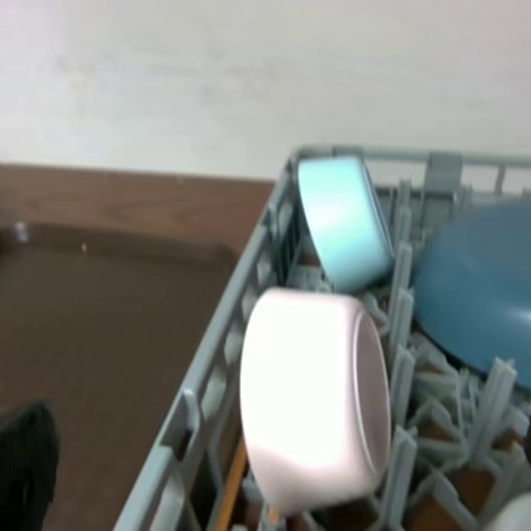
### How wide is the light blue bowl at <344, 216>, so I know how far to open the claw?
~53 millimeters

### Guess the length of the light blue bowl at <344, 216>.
~101 millimeters

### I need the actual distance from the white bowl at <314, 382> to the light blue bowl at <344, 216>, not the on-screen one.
~165 millimeters

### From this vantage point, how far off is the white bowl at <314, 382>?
~210 millimeters

